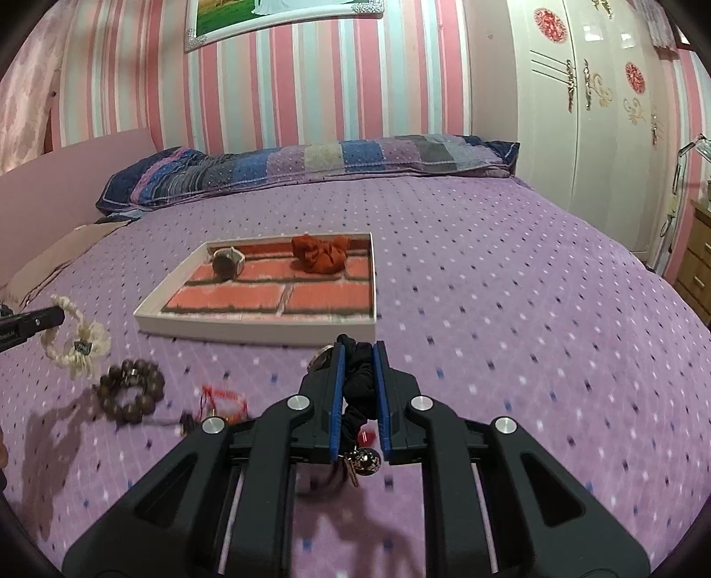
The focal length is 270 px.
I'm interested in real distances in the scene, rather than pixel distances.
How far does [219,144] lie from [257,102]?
1.269 ft

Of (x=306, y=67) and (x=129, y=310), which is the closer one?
(x=129, y=310)

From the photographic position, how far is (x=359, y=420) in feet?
0.316

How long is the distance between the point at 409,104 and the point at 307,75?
669 mm

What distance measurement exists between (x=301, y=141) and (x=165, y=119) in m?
1.119

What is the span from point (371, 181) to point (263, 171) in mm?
465

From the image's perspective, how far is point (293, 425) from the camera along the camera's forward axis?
2.60 inches

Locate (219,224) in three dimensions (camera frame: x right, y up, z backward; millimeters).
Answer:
(-375, 164, -688)

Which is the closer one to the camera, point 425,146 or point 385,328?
point 385,328

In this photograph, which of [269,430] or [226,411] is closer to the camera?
[269,430]

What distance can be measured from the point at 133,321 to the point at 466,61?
204.5 cm

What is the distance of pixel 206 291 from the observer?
39.6 centimetres

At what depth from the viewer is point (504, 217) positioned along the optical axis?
599 mm

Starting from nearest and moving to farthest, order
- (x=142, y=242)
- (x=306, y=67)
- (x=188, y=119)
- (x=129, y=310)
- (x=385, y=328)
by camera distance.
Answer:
(x=385, y=328) < (x=129, y=310) < (x=142, y=242) < (x=306, y=67) < (x=188, y=119)

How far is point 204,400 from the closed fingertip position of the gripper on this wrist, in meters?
0.189

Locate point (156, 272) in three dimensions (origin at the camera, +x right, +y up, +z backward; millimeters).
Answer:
(-421, 23, -473)

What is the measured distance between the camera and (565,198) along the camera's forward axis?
109.3cm

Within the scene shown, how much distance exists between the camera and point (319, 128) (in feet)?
5.004

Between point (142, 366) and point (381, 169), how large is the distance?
1059 mm

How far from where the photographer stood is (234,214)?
0.751 metres

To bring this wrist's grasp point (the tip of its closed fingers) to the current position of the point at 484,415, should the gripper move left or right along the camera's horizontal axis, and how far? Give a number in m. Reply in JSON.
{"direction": "right", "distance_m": 0.107}

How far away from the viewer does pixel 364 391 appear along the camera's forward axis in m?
0.095

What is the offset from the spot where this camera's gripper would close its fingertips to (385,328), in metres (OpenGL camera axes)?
(0.034, -0.015, -0.180)

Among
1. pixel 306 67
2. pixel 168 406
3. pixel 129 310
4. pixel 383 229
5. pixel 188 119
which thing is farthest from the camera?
pixel 188 119

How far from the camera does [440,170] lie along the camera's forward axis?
1070 mm

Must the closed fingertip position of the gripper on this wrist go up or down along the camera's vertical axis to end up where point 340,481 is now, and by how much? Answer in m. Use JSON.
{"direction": "down", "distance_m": 0.105}

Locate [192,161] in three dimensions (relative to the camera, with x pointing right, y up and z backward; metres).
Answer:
(-1.001, 0.753, -1.361)
